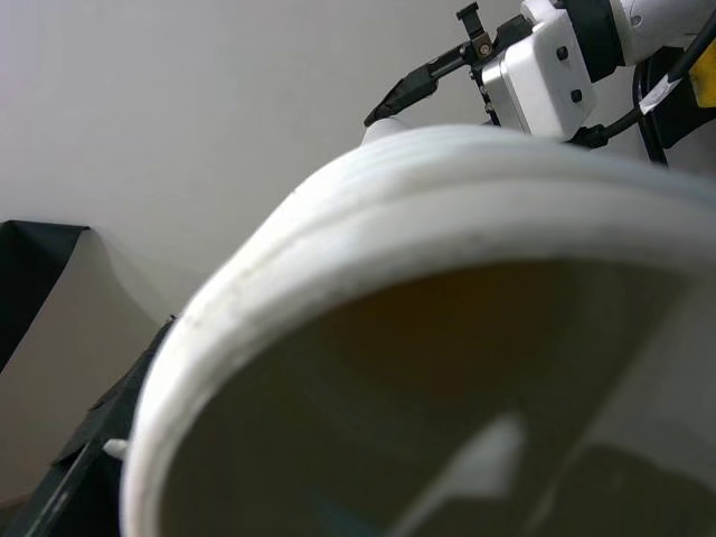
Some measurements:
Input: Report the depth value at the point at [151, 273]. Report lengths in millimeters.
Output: 796 millimeters
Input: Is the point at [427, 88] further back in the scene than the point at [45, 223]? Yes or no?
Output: no
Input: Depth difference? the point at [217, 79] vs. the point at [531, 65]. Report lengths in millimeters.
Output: 473 millimeters
